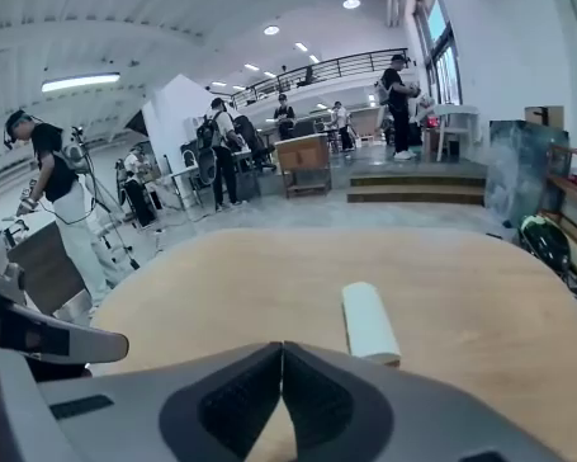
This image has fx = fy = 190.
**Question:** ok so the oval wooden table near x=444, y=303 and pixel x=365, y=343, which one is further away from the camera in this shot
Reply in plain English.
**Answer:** Looks like the oval wooden table near x=444, y=303.

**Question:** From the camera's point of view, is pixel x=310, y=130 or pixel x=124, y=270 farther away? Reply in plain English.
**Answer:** Pixel x=310, y=130 is farther.

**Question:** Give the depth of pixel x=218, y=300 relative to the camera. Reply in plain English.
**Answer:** About 308 millimetres from the camera.

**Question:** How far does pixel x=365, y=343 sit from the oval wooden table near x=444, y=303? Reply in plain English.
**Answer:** The distance is about 139 millimetres.

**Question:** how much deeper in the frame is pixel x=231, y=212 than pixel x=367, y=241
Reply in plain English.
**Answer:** It's 2202 millimetres deeper.

